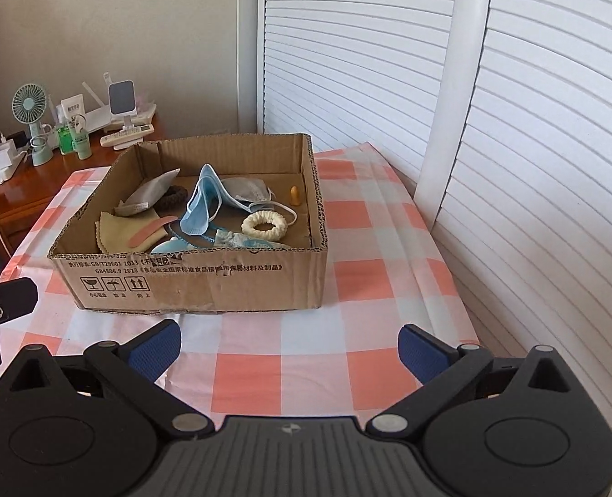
Please tell me the depth of the point at <341, 336> as seen from the camera.
1) 451mm
2) 289mm
2)
I'd like the distance from the camera to the point at <573, 355>.
1) 278mm
2) 551mm
1)
Compared with the point at <31, 112>, is the point at <173, 125> closer to the camera?
1) Yes
2) No
2)
